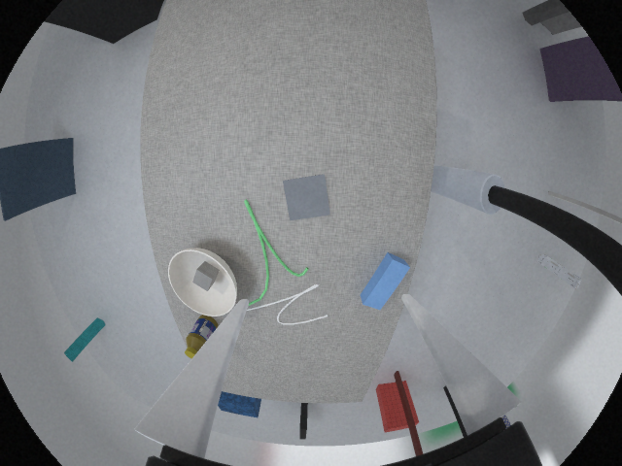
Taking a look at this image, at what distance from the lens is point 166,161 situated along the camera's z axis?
345 mm

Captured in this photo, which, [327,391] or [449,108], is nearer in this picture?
[327,391]

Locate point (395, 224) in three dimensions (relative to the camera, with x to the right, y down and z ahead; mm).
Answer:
(160, -16, 383)

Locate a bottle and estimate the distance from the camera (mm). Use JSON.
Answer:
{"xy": [199, 334], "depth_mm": 409}

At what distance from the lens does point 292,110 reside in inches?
12.50

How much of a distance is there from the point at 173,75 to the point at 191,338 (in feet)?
1.886

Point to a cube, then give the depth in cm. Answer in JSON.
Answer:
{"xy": [205, 276], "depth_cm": 38.2}

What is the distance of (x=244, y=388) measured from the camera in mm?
600

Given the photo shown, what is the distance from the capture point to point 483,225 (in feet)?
3.628

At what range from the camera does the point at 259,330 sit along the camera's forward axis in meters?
0.482

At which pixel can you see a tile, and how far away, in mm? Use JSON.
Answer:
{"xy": [306, 197], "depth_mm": 366}

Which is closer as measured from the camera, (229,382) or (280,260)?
(280,260)

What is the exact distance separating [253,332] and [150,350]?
7.687 ft

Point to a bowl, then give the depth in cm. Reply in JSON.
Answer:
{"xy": [195, 295], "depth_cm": 42.2}

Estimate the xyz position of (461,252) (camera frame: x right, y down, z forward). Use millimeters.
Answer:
(1009, 134, 1175)

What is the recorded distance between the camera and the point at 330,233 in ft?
1.283

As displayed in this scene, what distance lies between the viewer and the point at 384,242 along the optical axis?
395 millimetres

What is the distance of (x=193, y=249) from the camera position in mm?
354

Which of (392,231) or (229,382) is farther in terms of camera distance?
(229,382)

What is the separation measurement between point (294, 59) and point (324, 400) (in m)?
0.983

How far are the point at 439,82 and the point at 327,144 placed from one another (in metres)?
1.106

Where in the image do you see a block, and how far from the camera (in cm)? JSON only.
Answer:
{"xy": [384, 282], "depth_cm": 38.7}
